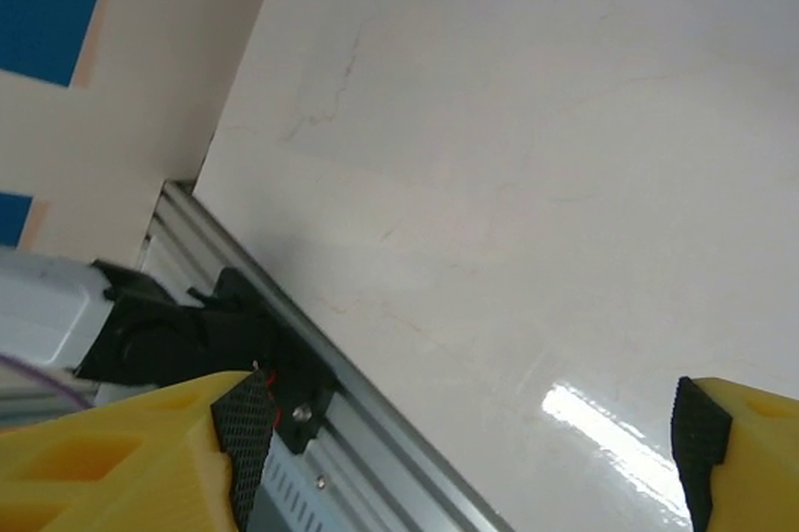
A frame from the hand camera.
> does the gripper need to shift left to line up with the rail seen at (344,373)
yes
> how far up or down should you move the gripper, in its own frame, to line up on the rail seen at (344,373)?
down by 24.4 cm
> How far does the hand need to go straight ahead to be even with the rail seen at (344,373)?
25.9 cm
